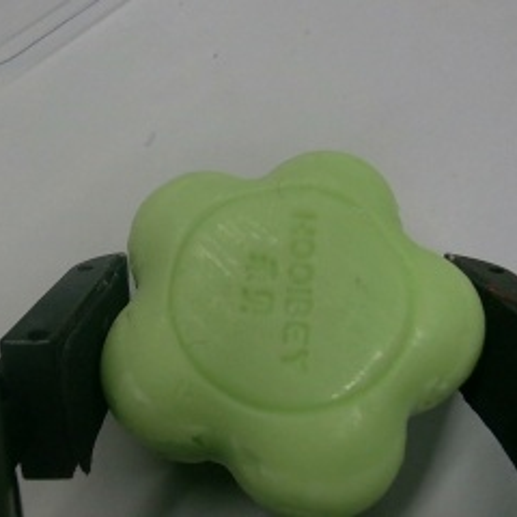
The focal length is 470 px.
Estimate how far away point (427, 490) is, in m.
0.09
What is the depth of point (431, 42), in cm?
14.4
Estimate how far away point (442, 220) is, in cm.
11.8
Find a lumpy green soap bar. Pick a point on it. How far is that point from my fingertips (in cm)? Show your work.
Where the fingertips would meet: at (277, 284), depth ≈ 11.2 cm
Lumpy green soap bar: at (298, 328), depth ≈ 6.0 cm
Ahead = object depth − fingertip depth = 6.0 − 11.2 = -5.2 cm
Right of the fingertips ≈ -0.2 cm
Down from the fingertips ≈ 0.3 cm
Total distance = √(ahead² + right² + down²) = √((-5.2)² + (-0.2)² + 0.3²) = 5.2 cm
